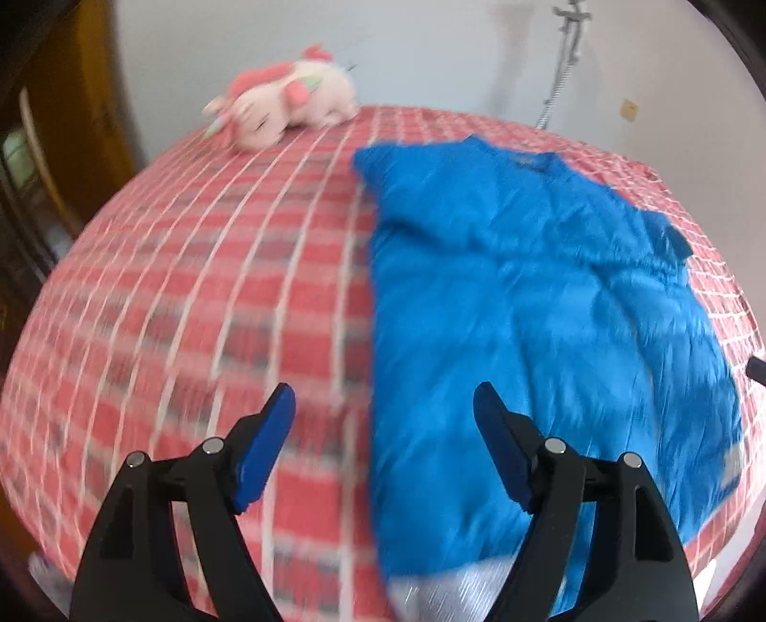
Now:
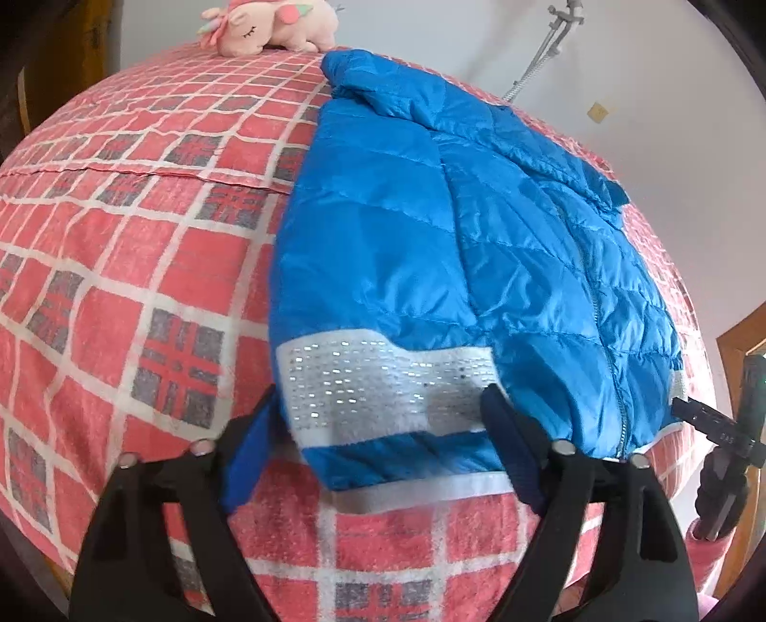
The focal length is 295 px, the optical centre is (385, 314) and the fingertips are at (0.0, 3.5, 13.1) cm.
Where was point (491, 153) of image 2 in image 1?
[560, 269]
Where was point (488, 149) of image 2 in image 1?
[555, 261]
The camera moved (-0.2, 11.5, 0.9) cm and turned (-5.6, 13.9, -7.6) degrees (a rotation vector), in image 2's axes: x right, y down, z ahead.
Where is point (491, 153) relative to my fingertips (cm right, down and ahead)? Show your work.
Match in image 1: (560, 269)
Lens distortion: too large to triangulate
Depth by eye ≈ 25.4 cm
Right of the camera ≈ 10.8 cm
Down from the camera ≈ -16.5 cm
Offset = (right, down, depth) − fingertips = (10.8, -16.5, 25.4) − (0.0, 3.5, 13.1) = (10.8, -20.0, 12.3) cm
Would the fingertips close on that exact spot? no
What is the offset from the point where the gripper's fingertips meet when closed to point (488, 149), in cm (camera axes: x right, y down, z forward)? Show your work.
Match in image 1: (555, 261)
Lens distortion: too large to triangulate
Depth by eye ≈ 25.8 cm
Right of the camera ≈ 10.7 cm
Down from the camera ≈ -17.2 cm
Offset = (right, down, depth) − fingertips = (10.7, -17.2, 25.8) − (0.0, 3.5, 13.1) = (10.7, -20.7, 12.7) cm
Would the fingertips close on that exact spot? no
